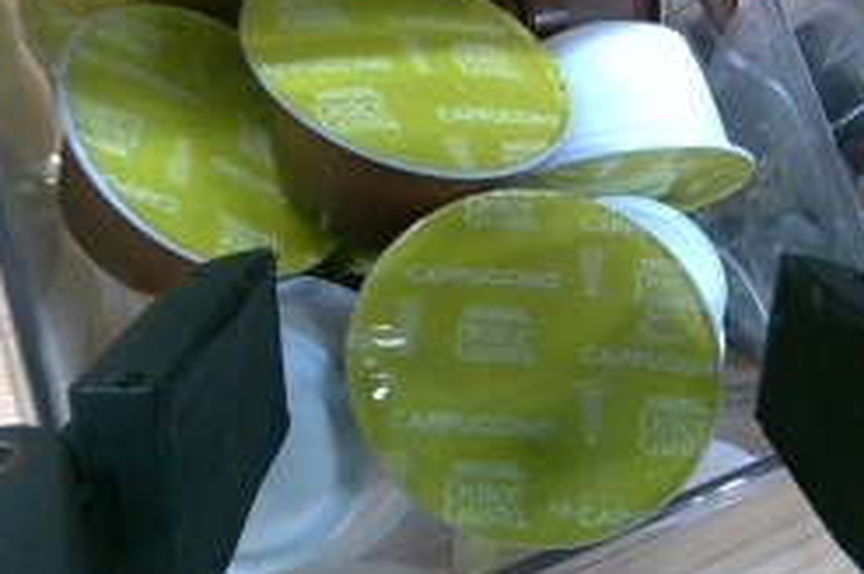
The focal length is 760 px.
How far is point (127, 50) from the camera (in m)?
0.12
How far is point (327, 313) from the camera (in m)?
0.12
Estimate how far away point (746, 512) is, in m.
0.19
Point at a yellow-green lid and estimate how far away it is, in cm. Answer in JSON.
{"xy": [533, 358], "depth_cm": 10.5}
